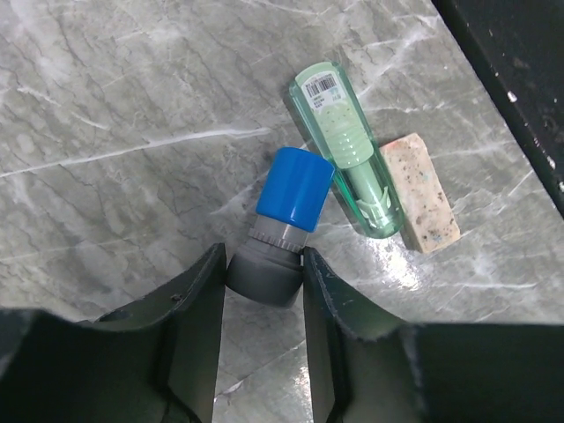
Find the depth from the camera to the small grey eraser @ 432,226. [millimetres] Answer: 159 millimetres
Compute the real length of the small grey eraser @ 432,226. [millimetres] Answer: 53 millimetres
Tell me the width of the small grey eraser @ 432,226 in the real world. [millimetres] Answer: 20 millimetres
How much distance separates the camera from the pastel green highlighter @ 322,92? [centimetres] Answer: 15.4 centimetres
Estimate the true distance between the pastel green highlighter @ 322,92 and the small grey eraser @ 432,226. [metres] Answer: 0.079 metres
